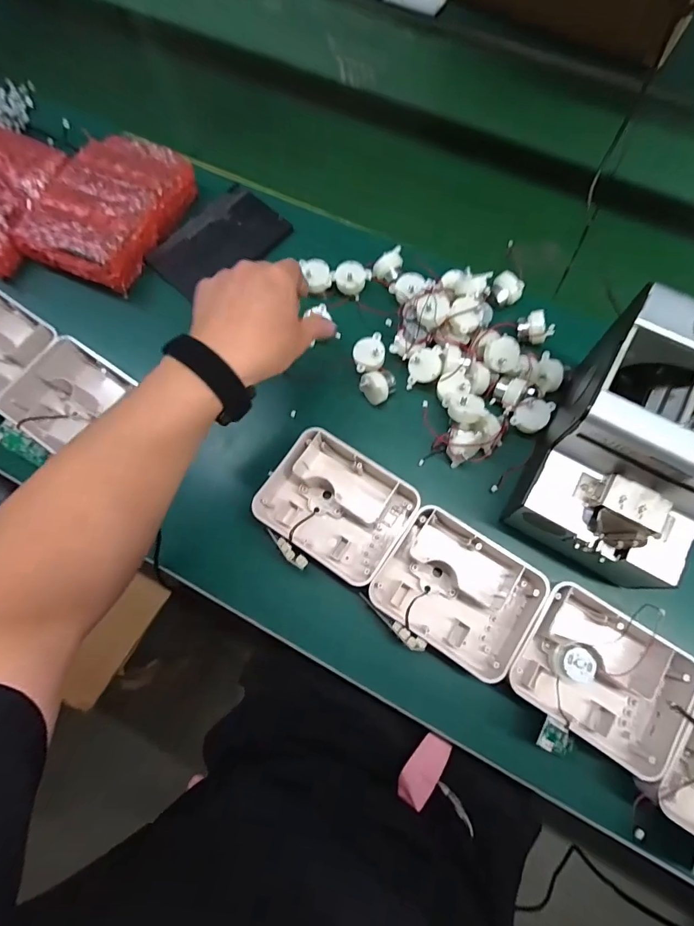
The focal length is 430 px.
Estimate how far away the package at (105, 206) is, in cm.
50.4
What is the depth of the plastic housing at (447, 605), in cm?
37.8
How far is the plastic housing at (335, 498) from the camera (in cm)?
40.2
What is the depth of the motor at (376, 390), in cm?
44.3
